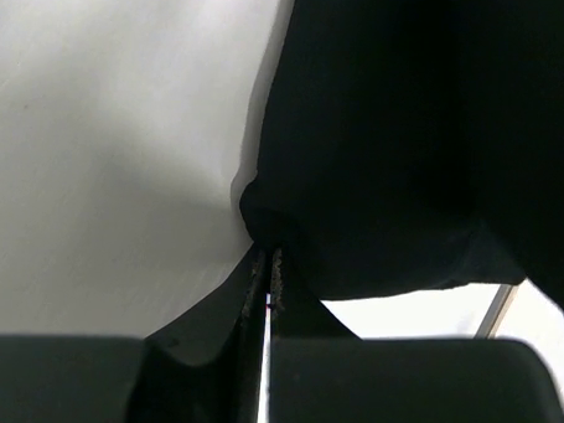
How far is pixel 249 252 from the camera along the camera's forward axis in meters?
0.13

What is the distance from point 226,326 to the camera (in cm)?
8.4

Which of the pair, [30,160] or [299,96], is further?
[299,96]

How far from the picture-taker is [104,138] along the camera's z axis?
0.349 feet

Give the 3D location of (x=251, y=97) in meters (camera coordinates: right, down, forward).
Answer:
(-0.008, -0.031, 0.130)

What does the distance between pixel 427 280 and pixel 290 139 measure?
10.0 centimetres

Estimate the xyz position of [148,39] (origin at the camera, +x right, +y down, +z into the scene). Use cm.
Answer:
(-2.9, -3.8, 10.5)

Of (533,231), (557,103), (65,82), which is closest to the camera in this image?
(65,82)

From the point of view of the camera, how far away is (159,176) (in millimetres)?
119

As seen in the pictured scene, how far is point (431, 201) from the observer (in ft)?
0.61

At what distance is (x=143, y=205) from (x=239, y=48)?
4.6 centimetres

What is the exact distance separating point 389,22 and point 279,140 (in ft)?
0.17

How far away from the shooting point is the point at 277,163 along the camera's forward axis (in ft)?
0.47

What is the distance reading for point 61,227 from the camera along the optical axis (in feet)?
0.35

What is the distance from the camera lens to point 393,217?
0.18 m

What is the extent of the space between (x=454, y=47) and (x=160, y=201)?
0.11m

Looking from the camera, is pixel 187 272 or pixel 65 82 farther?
pixel 187 272
